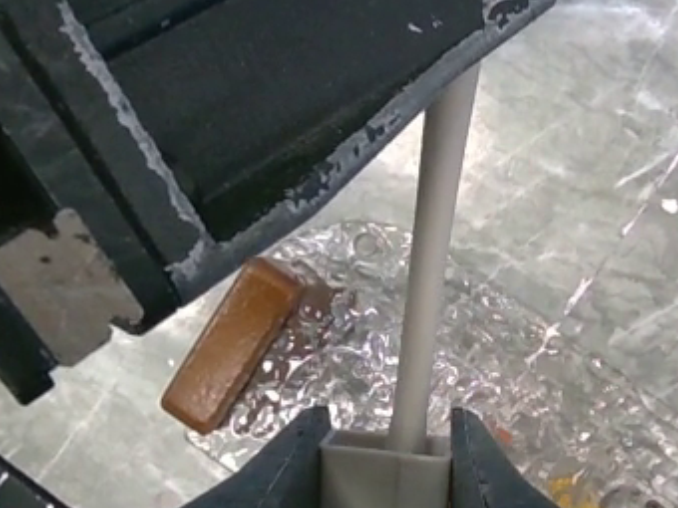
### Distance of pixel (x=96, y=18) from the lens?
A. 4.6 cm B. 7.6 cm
B. 7.6 cm

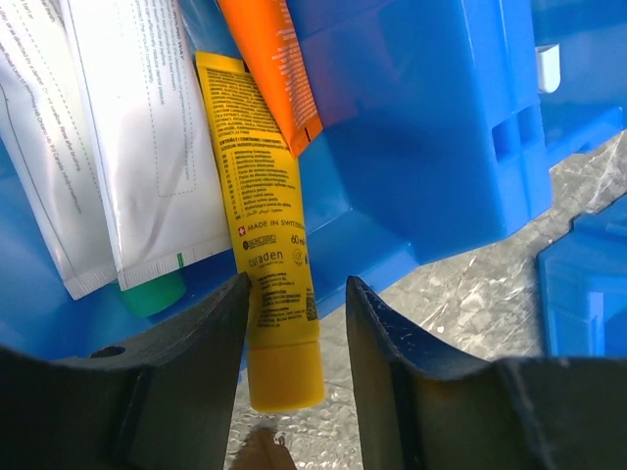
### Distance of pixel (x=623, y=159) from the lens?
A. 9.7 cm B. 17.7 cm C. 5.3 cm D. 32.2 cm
D. 32.2 cm

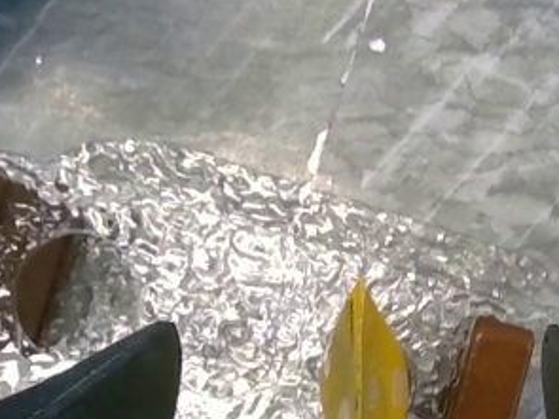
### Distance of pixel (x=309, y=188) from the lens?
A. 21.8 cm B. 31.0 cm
B. 31.0 cm

